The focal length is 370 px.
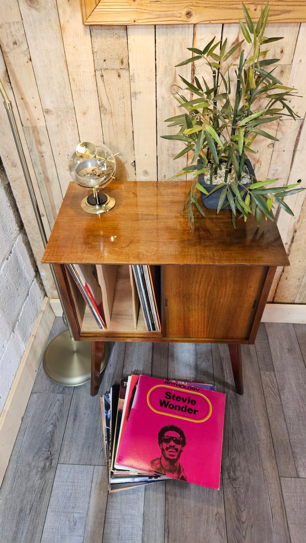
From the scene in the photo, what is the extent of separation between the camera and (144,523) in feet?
4.29

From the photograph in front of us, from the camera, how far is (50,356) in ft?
5.75

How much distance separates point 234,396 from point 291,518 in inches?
18.3

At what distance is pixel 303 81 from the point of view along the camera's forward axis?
1177 mm

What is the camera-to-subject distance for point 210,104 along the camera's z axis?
1.09 meters

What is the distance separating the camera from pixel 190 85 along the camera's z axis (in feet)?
3.43

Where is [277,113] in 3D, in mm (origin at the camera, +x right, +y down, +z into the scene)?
(349, -445, 1052)

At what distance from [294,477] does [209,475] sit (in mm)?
328

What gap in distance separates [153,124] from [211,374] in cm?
108

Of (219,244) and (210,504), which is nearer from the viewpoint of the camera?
(219,244)

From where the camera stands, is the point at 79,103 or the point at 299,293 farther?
the point at 299,293

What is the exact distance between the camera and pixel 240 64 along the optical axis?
3.14 ft

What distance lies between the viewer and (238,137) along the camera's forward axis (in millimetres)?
924

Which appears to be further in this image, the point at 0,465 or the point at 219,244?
the point at 0,465

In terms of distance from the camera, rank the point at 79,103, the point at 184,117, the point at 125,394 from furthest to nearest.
the point at 125,394 → the point at 79,103 → the point at 184,117

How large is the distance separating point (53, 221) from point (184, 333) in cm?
74

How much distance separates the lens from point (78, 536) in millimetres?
1283

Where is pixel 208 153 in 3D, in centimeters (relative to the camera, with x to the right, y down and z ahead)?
(17, -36, 113)

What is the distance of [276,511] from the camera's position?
133cm

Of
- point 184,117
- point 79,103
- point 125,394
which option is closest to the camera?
point 184,117

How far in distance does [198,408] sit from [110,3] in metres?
1.43

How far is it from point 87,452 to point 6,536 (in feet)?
1.20

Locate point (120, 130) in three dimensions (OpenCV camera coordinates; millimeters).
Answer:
(-112, -492, 1305)
